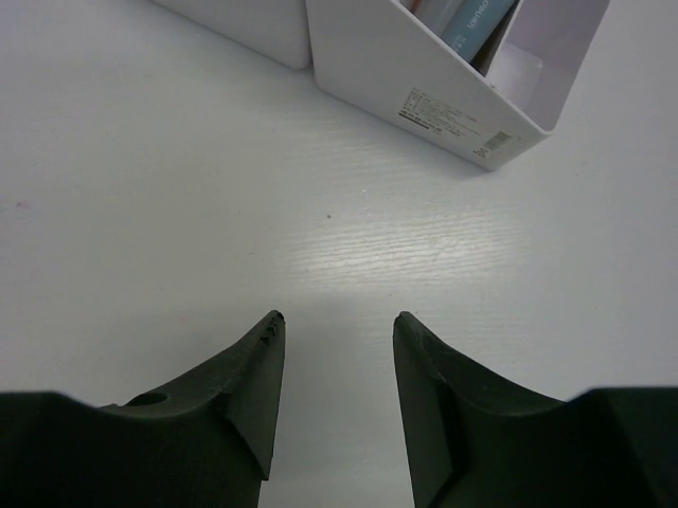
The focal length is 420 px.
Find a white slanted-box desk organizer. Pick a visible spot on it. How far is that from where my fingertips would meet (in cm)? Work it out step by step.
Where the fingertips would meet: pixel (338, 322), depth ≈ 14.9 cm
White slanted-box desk organizer: pixel (379, 60), depth ≈ 21.7 cm
Forward = object depth - fingertip depth = 21.7 - 14.9 = 6.8 cm
Right of the fingertips ≈ 2.1 cm
Down from the fingertips ≈ -12.6 cm
Distance = sqrt(forward^2 + right^2 + down^2) = sqrt(6.8^2 + 2.1^2 + (-12.6)^2) = 14.5 cm
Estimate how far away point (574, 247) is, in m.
0.281
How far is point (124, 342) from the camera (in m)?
0.263
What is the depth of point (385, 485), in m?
0.262
